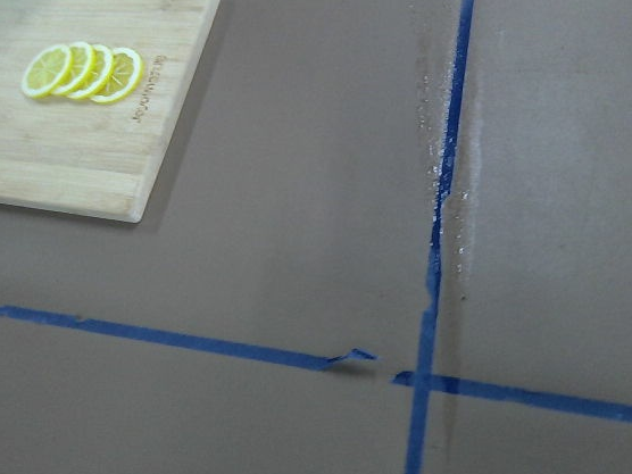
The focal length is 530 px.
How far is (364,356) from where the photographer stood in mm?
350

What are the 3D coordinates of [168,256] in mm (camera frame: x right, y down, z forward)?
(-115, 15, 415)

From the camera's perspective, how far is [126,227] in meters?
0.434

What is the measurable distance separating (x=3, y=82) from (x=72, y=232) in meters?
0.183

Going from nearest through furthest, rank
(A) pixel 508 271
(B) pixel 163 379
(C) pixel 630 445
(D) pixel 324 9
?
(C) pixel 630 445 → (A) pixel 508 271 → (B) pixel 163 379 → (D) pixel 324 9

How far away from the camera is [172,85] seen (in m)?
0.456

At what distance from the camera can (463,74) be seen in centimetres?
41.5

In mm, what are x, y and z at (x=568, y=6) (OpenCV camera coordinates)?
(204, -187, 417)

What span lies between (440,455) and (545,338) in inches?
3.87

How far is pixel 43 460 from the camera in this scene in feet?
1.239

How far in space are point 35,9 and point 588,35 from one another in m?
0.520

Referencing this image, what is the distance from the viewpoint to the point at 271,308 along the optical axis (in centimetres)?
38.0

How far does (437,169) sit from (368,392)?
16.8cm

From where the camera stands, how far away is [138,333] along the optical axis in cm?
39.7

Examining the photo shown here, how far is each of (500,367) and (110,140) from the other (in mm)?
354

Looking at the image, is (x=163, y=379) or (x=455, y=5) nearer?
(x=163, y=379)

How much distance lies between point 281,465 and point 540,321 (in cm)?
19.0

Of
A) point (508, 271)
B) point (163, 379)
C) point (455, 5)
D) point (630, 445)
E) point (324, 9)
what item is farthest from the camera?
point (324, 9)

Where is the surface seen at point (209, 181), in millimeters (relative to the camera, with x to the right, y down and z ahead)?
(-87, -46, 432)

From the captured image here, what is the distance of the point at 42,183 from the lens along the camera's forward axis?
448 millimetres

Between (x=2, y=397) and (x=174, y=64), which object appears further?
(x=174, y=64)

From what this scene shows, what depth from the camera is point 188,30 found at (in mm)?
476

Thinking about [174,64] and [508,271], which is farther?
[174,64]
